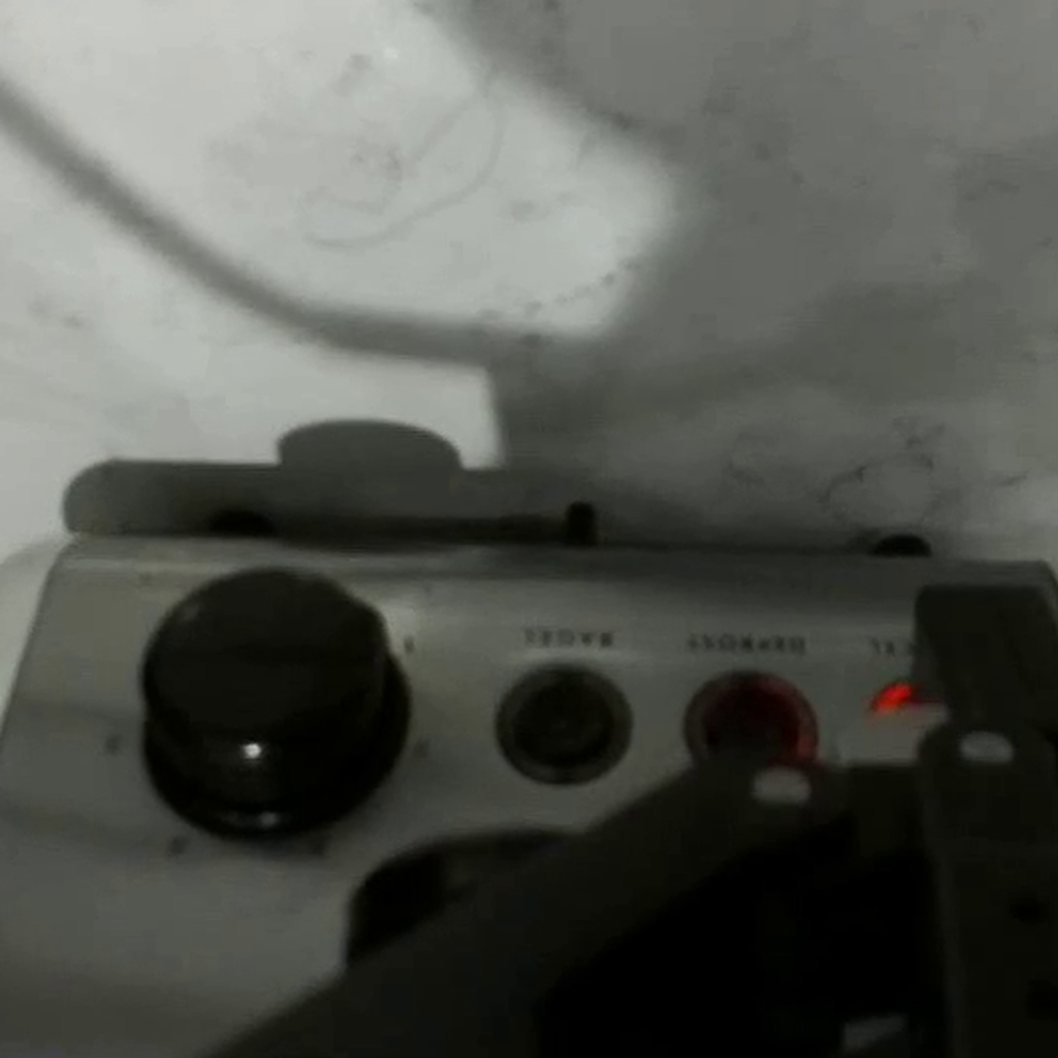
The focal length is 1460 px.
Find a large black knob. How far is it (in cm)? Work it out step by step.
Position in the image: (270, 677)
Edge pixels: (270, 569), (279, 833)
Span in the image = sqrt((279 - 270)^2 + (833 - 569)^2) = 264 px
True span ≈ 3.2 cm
Distance = focal length * true span / span in the image = 1460 * 3.2 / 264 = 17.7 cm
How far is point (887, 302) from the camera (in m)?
0.19
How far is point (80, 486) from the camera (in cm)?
20.5
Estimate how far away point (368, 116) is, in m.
0.16
